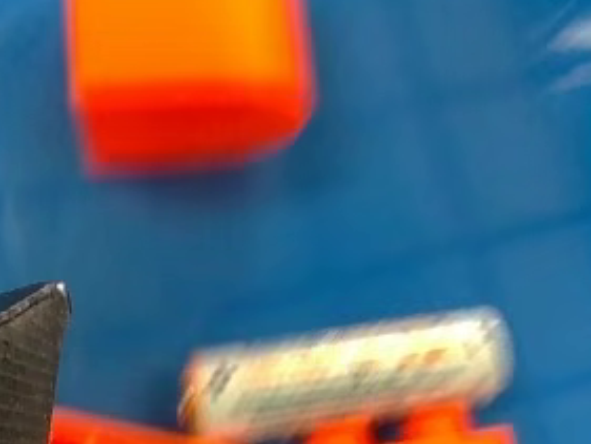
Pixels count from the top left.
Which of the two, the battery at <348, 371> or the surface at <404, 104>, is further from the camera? The surface at <404, 104>, it's more distant.
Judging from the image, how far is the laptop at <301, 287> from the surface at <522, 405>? I can't see the laptop here.
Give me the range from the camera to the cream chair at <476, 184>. I don't see the cream chair anywhere in the frame.
